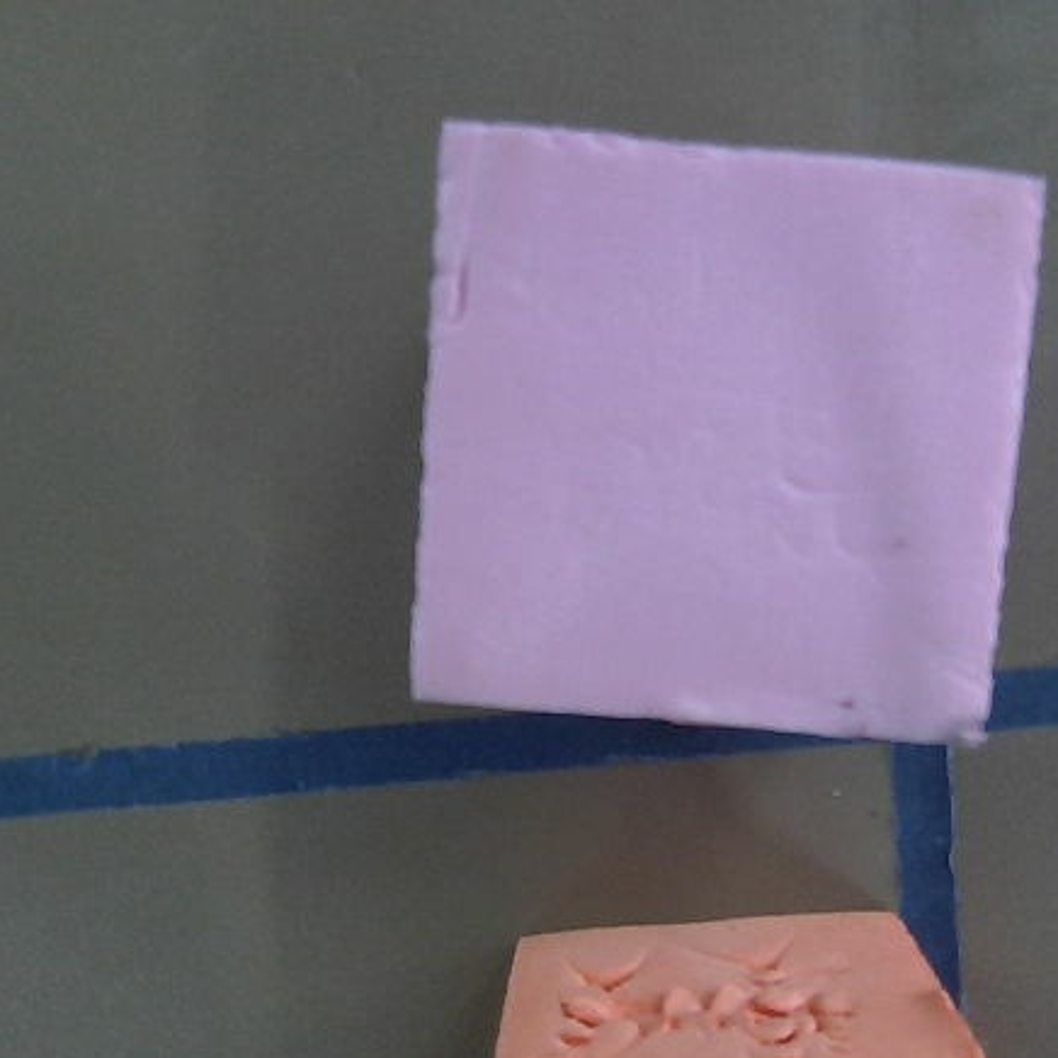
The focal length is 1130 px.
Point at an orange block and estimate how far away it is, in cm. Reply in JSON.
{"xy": [801, 1037], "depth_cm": 14.1}
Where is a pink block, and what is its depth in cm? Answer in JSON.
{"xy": [726, 374], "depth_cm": 11.5}
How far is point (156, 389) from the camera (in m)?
0.170
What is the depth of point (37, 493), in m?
0.171
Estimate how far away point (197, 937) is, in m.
0.179
